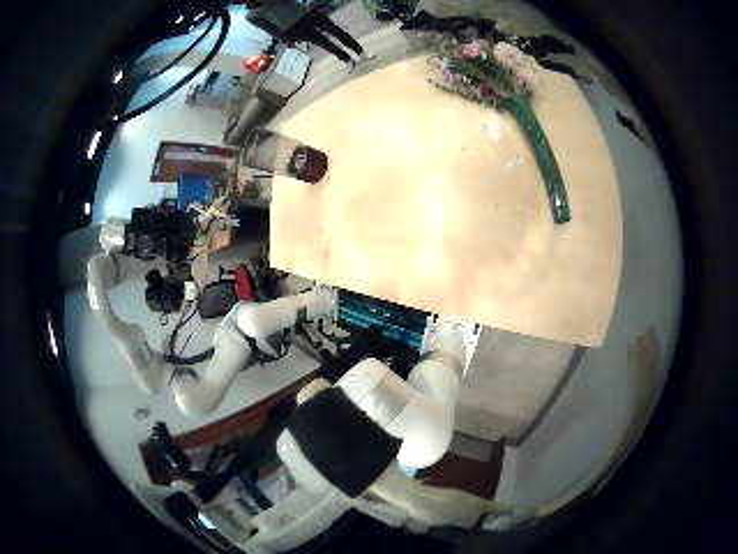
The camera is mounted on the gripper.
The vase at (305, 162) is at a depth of 45 cm.
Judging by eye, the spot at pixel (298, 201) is 63 cm from the camera.
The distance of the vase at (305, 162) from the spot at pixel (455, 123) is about 42 cm.
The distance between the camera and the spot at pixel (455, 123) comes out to 29 cm.
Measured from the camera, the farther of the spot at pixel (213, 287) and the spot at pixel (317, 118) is the spot at pixel (213, 287).
